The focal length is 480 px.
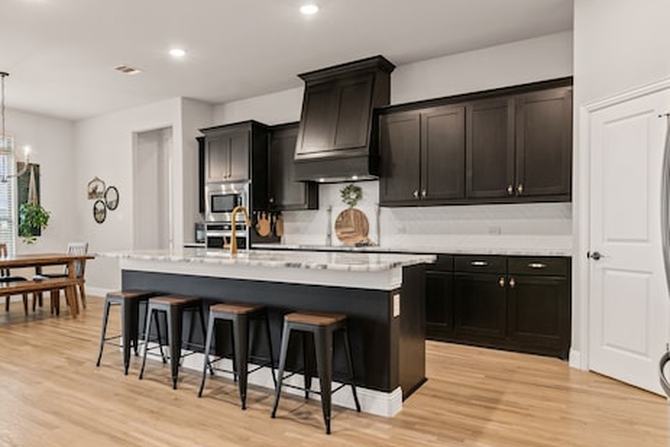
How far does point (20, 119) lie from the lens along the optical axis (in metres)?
7.19

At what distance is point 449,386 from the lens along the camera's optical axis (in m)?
3.49

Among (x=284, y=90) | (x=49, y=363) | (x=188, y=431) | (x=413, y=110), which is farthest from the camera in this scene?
(x=284, y=90)

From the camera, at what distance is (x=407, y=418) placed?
2894 millimetres

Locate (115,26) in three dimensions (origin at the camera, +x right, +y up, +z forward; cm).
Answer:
(-203, 182, 427)

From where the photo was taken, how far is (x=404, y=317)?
314cm

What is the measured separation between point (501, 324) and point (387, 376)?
2000 mm

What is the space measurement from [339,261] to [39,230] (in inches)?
255

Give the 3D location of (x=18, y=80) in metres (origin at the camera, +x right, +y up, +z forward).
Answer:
(-3.95, 1.79, 5.64)

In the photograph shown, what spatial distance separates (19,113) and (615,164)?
7929 millimetres

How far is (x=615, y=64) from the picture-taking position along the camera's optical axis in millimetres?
3765

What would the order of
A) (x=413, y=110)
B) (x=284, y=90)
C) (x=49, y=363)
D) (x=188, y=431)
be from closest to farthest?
(x=188, y=431) < (x=49, y=363) < (x=413, y=110) < (x=284, y=90)

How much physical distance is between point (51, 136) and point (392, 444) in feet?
25.0

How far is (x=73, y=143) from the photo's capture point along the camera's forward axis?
26.1 feet

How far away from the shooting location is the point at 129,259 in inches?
159

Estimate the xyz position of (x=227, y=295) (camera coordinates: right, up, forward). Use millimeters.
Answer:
(-822, -554, 3588)

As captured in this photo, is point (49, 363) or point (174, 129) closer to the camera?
point (49, 363)

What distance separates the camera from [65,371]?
3.63m

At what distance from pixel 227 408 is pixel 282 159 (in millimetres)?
3904

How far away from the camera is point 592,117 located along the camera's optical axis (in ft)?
13.0

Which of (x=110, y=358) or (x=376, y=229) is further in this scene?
(x=376, y=229)

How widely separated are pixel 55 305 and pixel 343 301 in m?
4.69

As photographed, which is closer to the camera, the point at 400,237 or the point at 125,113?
the point at 400,237
